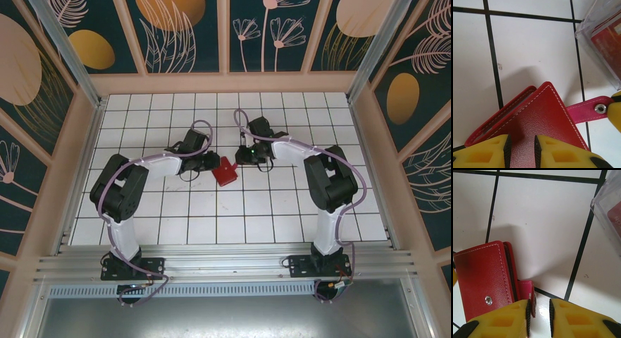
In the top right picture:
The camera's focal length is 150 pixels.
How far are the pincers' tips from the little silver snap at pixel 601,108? approx 3.1 inches
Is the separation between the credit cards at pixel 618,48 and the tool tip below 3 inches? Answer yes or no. No
